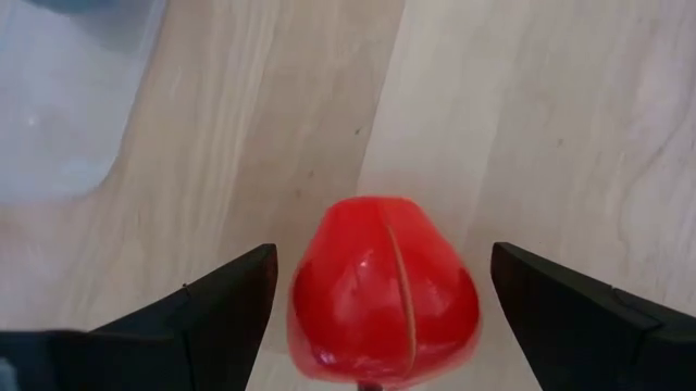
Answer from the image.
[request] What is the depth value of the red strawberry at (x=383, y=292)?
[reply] 0.082 meters
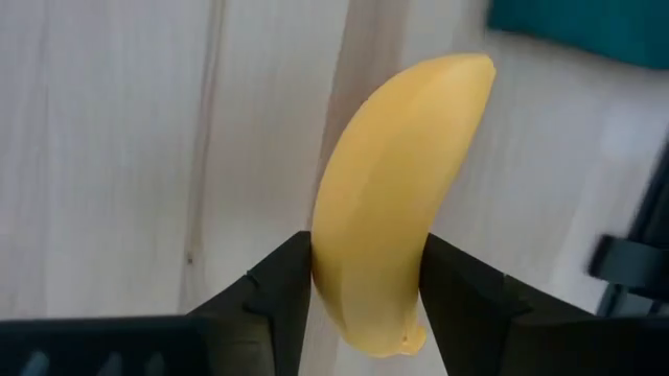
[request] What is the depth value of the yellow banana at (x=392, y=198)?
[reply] 0.089 meters
